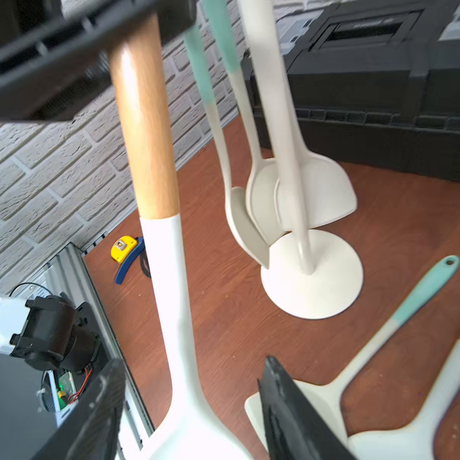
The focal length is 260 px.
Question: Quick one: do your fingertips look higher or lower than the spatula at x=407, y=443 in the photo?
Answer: Higher

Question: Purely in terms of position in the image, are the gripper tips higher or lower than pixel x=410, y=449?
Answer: Higher

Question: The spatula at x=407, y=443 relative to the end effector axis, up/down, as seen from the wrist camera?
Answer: 7.8 inches down

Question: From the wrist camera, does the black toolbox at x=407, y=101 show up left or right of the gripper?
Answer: Right

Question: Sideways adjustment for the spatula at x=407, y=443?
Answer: 8.1 inches to the right

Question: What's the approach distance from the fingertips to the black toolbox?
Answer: Approx. 11.9 inches

